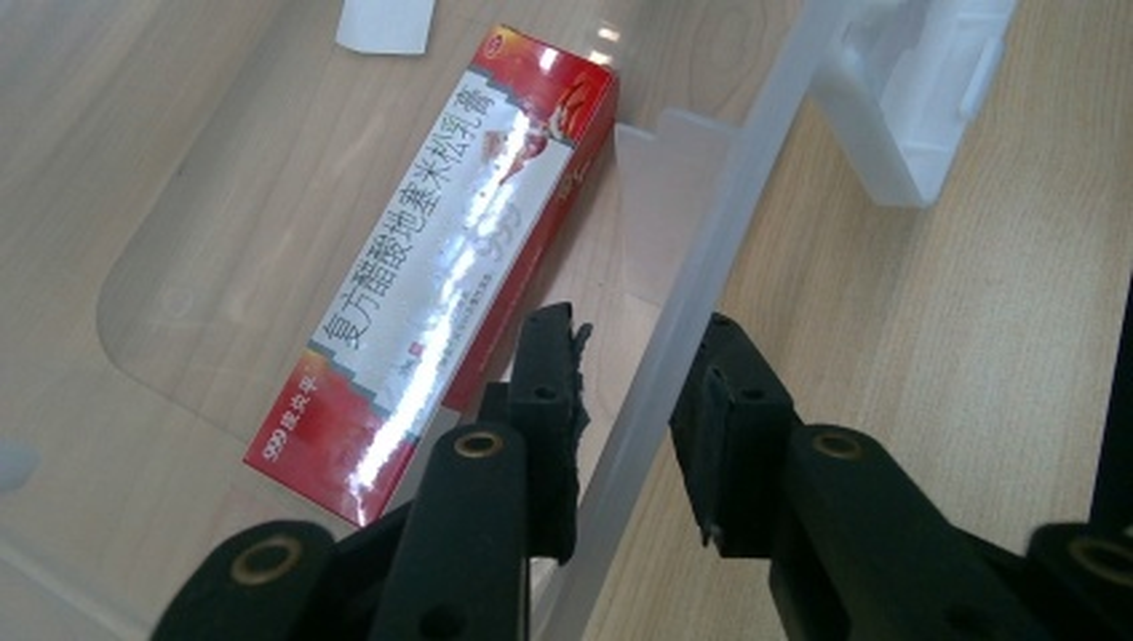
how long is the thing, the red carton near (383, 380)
14.6 centimeters end to end.
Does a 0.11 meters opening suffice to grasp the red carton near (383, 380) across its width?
Yes
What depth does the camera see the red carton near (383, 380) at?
It's 16.1 centimeters away.
